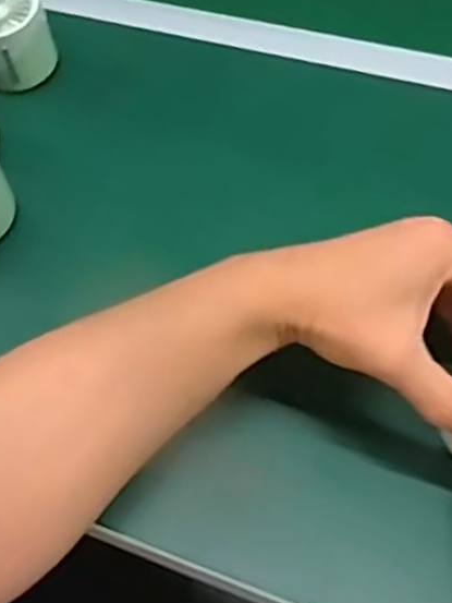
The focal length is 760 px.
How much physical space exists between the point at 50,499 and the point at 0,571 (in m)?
0.037

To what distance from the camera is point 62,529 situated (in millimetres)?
368

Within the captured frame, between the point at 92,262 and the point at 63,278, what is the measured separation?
2.2 cm

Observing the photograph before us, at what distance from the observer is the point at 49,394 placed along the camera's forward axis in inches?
14.15

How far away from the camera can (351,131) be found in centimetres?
55.8

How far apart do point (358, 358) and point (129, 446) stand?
4.71 inches

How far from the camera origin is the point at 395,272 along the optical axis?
0.392 m

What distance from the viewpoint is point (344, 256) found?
1.306ft

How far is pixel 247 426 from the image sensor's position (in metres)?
0.470

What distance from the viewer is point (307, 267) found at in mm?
399

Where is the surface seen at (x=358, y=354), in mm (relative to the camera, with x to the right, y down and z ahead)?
(63, 24, 389)

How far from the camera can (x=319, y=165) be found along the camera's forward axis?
1.840 ft

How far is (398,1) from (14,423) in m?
1.142

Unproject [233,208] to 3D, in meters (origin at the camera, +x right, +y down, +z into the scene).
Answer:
(0.005, -0.067, 0.550)

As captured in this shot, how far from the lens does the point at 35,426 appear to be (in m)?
0.354

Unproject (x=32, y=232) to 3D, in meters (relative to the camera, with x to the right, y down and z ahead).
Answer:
(-0.132, -0.047, 0.506)

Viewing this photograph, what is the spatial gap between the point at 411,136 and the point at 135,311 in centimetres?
27.9
